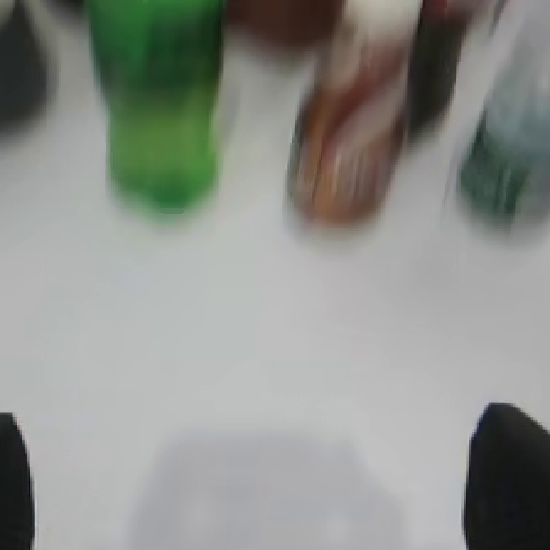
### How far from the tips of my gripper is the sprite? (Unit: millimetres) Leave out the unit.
271

